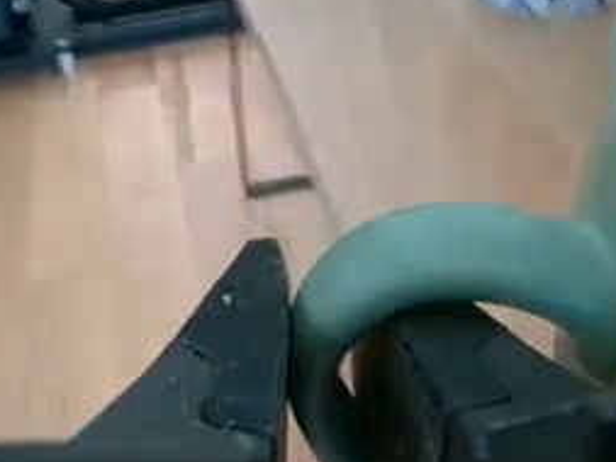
Q: How much extra depth does the spot at pixel (45,200) have over the spot at pixel (217,429)?
A: The gap is 0.425m.
Q: How much extra depth does the spot at pixel (444,93) have over the spot at pixel (312,419)?
A: The gap is 0.201m.
Q: What's the distance to the spot at pixel (293,190) from the camera position?
A: The depth is 0.486m.
Q: Could you estimate how far the spot at pixel (110,295) is from the camera?
A: I'd say 0.425m.
Q: From where this photo was taken, how far away is the spot at pixel (47,300)?
A: Looks like 0.424m.
Q: In the actual world, the spot at pixel (293,190) is how far from the spot at pixel (47,300)?
A: It's about 0.158m.
